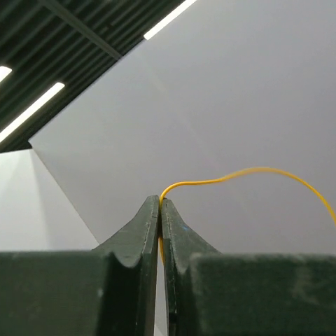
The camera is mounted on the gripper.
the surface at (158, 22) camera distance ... 131.5 inches
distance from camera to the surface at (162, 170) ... 27.5 inches
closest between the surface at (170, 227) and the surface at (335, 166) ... the surface at (170, 227)
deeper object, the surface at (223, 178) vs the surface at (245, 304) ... the surface at (223, 178)
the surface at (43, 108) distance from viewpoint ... 124.4 inches
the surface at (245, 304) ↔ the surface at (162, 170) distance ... 26.4 inches
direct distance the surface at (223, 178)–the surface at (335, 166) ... 9.8 inches
